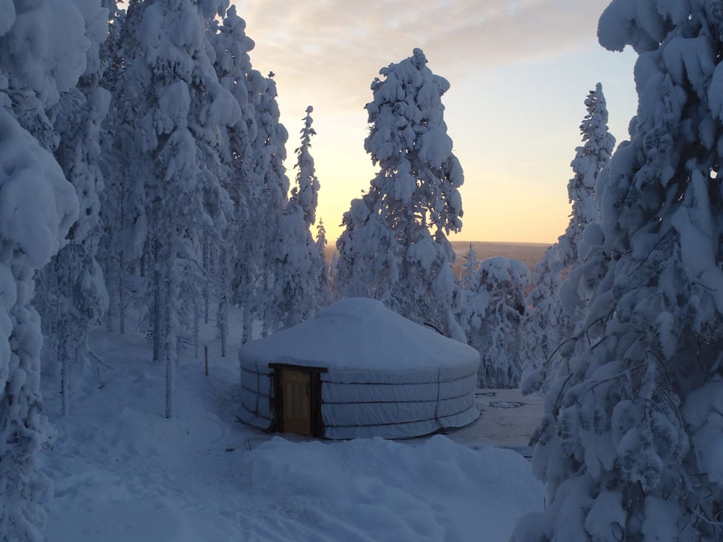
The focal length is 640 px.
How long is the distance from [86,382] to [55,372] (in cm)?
86

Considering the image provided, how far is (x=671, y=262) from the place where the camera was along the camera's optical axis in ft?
11.7

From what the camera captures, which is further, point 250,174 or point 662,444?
point 250,174

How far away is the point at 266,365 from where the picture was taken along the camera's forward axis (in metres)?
16.9

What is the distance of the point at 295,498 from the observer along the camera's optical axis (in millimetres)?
10702

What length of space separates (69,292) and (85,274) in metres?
0.48

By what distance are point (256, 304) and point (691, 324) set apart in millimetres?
23588

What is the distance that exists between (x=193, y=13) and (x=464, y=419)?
1215 cm

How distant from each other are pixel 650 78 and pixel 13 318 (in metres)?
6.48

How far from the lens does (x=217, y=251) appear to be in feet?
58.5

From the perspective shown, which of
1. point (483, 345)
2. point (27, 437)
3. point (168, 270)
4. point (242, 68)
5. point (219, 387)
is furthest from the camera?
point (483, 345)

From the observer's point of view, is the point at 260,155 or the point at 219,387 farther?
the point at 260,155

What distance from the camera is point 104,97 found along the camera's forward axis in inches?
506

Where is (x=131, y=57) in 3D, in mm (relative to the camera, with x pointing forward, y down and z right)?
(18497, -5834, -6221)

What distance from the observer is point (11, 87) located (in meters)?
6.92

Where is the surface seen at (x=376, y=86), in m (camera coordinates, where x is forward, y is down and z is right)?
(21.88, -6.19, 0.56)

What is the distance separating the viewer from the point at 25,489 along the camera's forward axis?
7.23m

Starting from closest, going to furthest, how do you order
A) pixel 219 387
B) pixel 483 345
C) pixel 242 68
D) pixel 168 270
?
pixel 168 270 → pixel 219 387 → pixel 242 68 → pixel 483 345

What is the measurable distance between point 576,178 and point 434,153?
591cm

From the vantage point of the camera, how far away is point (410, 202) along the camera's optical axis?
20999 millimetres

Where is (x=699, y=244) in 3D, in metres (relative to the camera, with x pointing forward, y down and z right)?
(3.52, -0.15, 1.94)

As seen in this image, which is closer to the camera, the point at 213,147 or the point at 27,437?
the point at 27,437

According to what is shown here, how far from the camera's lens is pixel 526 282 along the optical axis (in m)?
28.6
